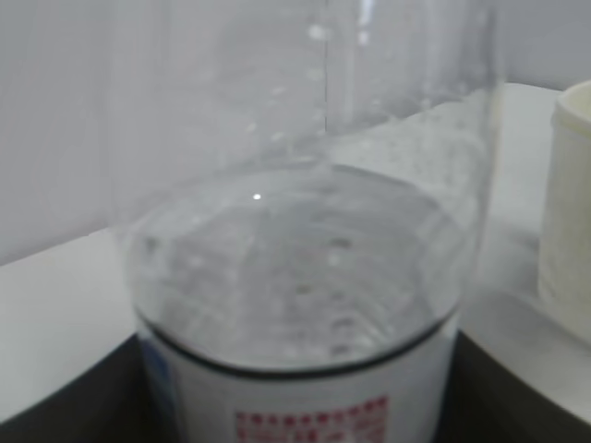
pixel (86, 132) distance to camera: 0.314 meters
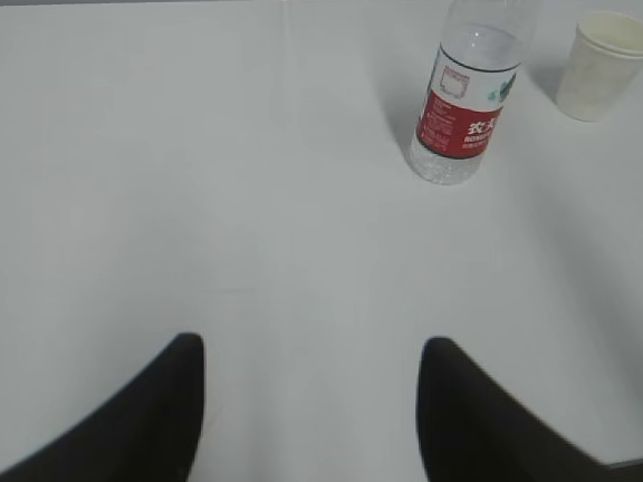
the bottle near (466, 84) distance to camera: 0.425 meters
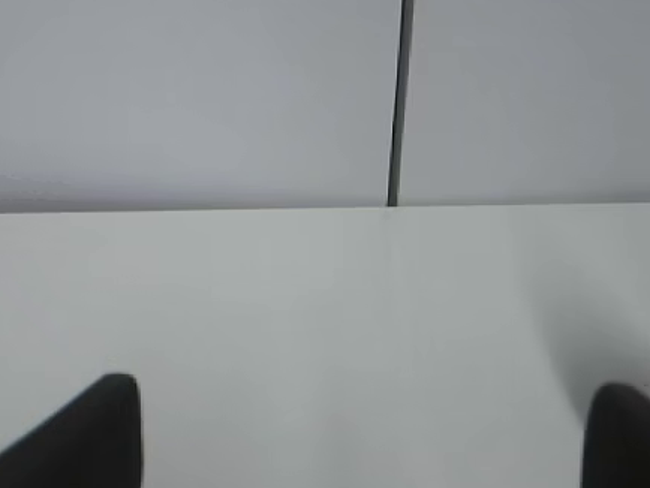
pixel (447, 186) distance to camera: 0.571 meters
